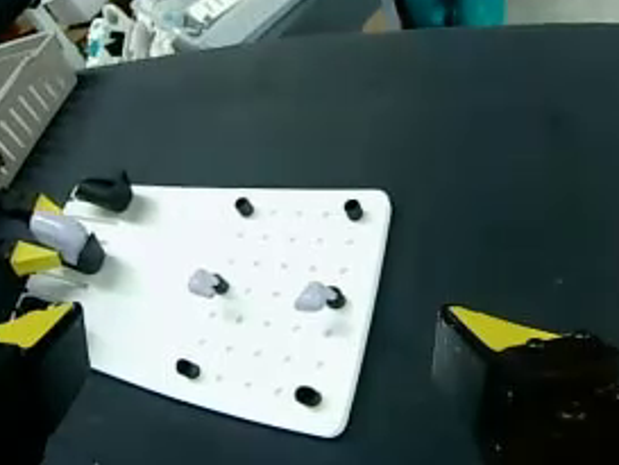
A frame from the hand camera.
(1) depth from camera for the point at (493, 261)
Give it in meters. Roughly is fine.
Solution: 0.27
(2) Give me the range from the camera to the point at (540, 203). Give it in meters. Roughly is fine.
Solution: 0.28
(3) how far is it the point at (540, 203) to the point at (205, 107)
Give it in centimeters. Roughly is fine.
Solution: 31
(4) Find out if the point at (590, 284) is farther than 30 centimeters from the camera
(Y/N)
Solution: N
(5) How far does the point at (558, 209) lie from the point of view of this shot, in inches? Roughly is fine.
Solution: 11
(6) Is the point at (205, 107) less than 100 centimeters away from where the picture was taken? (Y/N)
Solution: Y
